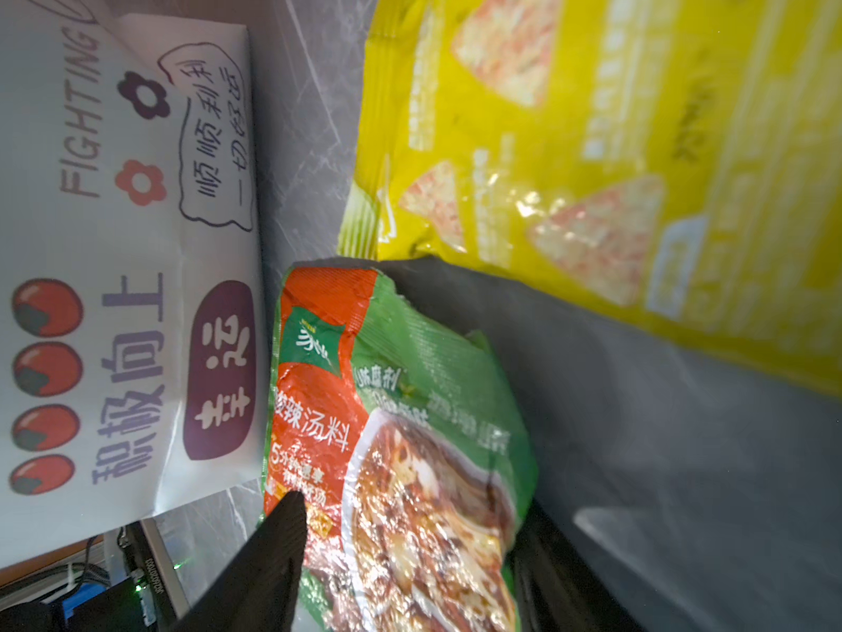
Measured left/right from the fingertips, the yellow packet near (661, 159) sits 4 cm right.
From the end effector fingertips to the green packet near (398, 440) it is 2 cm.
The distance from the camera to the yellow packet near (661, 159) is 5 cm.
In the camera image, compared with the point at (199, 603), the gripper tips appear higher.
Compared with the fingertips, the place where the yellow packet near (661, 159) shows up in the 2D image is higher.
